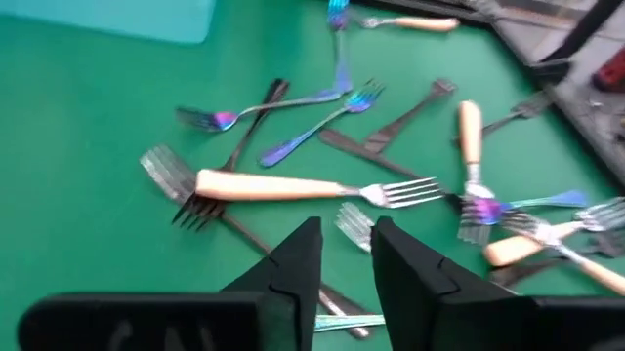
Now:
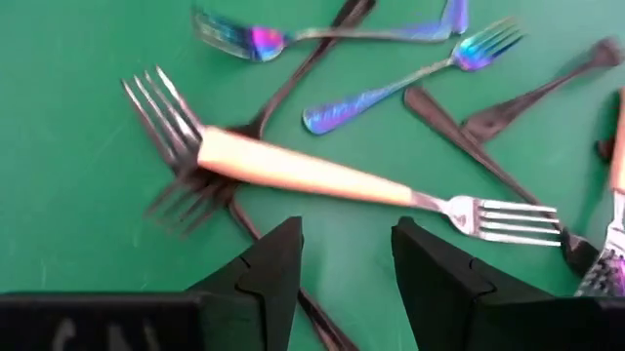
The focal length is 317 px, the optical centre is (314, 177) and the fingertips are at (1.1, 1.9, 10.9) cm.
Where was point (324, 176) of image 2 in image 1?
[279, 184]
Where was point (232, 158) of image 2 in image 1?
[219, 184]
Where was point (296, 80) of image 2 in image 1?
[247, 137]
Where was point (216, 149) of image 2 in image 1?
[208, 181]
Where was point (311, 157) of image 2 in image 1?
[270, 176]
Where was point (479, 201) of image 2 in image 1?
[384, 186]
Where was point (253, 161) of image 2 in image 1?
[233, 184]
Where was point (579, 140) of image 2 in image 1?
[440, 139]
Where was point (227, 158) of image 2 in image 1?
[216, 184]
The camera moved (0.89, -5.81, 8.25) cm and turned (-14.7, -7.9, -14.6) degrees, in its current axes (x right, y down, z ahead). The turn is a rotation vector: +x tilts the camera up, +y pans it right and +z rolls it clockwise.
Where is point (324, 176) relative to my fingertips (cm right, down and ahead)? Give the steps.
In image 1: (279, 184)
Lens distortion: small
Corrected for the turn = (279, 184) rotated by (14.7, 7.9, 14.6) degrees = (332, 98)
Disparity in y = 98 - 176 = -78 px
Pixels from centre = 98 - 177 = -79 px
Depth = (focal length * move down - pixels from centre * move ahead) / disparity = (317 * (-5.81) - (-79) * 8.25) / (-78) = (-1841.77 - (-651.75)) / (-78) = -1190.02 / (-78) = 15.3 cm
Right of the camera = (x - centre x) * depth / focal length = (324 - 314) * 15.3 / 317 = 0.5 cm
Down from the camera = (y - centre y) * depth / focal length = (176 - 177) * 15.3 / 317 = 0.0 cm
From the fingertips = (right, down, depth) - fingertips = (0.5, 0.0, 15.3) - (1.1, 1.9, 10.9) = (-0.6, -1.9, 4.4) cm
If I closed now, would that point be between the fingertips? no
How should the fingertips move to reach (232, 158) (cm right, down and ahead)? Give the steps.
In image 1: (219, 184)
Lens distortion: small
Corrected for the turn = (219, 184) rotated by (14.7, 7.9, 14.6) degrees = (274, 84)
Disparity in y = 84 - 158 = -74 px
Pixels from centre = 84 - 177 = -93 px
Depth = (focal length * move down - pixels from centre * move ahead) / disparity = (317 * (-5.81) - (-93) * 8.25) / (-74) = (-1841.77 - (-767.25)) / (-74) = -1074.52 / (-74) = 14.5 cm
Right of the camera = (x - centre x) * depth / focal length = (232 - 314) * 14.5 / 317 = -3.8 cm
Down from the camera = (y - centre y) * depth / focal length = (158 - 177) * 14.5 / 317 = -0.9 cm
From the fingertips = (right, down, depth) - fingertips = (-3.8, -0.9, 14.5) - (1.1, 1.9, 10.9) = (-4.9, -2.8, 3.6) cm
If I closed now, would that point be between the fingertips? no
